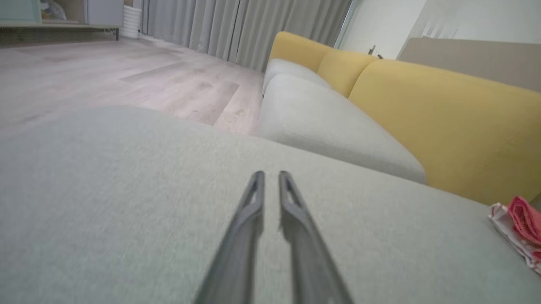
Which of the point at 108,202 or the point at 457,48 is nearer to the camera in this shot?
the point at 108,202

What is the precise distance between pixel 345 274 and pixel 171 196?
182mm

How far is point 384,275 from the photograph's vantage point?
19.6 cm

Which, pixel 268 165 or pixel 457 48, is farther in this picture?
pixel 457 48

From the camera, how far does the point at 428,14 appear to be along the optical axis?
4.730 feet

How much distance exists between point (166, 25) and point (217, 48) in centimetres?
78.8

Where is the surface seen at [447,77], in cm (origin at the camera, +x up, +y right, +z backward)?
(33.9, 71.3, -80.4)

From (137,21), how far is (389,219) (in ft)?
10.864

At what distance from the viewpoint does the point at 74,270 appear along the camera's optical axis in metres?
0.130

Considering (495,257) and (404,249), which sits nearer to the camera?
(404,249)

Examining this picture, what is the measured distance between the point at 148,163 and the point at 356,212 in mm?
263

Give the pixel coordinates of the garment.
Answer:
(518, 228)

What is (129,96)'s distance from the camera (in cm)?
118.5

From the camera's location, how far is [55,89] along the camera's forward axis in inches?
39.47

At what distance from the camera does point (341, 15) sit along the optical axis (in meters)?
3.003

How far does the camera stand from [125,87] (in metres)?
1.269

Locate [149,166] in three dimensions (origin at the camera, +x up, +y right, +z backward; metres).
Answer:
(-0.006, -0.138, -0.234)

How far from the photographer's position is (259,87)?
2.365 metres
